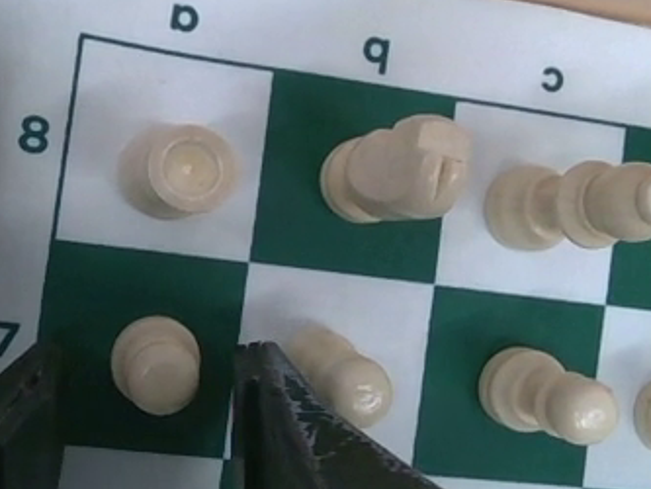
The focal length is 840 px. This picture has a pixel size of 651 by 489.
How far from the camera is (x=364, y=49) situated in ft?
0.534

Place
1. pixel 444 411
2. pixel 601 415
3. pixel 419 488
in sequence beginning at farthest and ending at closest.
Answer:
pixel 444 411, pixel 601 415, pixel 419 488

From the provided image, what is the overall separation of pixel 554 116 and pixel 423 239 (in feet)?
0.121

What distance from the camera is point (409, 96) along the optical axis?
165 millimetres

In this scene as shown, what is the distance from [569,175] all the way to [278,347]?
0.057m

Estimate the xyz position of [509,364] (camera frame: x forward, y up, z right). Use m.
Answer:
(0.165, -0.022, 0.034)

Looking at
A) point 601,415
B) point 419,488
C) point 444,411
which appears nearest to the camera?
point 419,488

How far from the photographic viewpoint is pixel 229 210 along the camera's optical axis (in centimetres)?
15.6

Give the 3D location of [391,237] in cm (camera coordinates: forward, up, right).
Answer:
(16.5, 0.1, 1.2)

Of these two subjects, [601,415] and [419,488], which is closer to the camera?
[419,488]

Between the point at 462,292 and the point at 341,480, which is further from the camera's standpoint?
the point at 462,292

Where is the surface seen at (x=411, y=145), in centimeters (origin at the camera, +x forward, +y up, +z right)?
(12.9, 1.5, 1.2)

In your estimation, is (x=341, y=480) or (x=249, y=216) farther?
(x=249, y=216)

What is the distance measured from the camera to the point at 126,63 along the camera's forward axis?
0.488 feet

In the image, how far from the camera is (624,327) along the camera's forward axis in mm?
180

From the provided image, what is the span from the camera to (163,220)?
0.498 feet

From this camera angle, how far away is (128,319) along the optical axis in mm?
150

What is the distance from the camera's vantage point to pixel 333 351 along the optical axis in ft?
0.492

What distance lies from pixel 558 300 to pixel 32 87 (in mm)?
110

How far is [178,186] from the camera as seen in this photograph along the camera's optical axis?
0.389ft

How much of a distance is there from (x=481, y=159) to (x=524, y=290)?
0.027m

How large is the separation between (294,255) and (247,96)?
0.031 metres

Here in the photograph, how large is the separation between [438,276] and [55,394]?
0.250 ft
